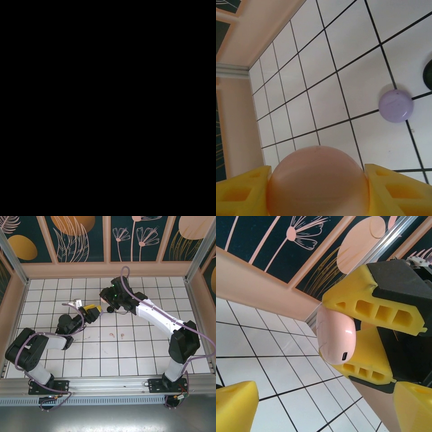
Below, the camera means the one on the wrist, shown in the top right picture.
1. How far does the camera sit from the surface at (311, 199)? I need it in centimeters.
7.4 cm.
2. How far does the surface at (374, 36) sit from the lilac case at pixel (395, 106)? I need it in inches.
4.9 in.
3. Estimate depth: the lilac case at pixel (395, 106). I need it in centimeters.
26.2 cm.
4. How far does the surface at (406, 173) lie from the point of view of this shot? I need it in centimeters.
27.3 cm.
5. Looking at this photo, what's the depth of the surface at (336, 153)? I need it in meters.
0.088 m.
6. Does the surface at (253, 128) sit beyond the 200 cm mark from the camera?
No.
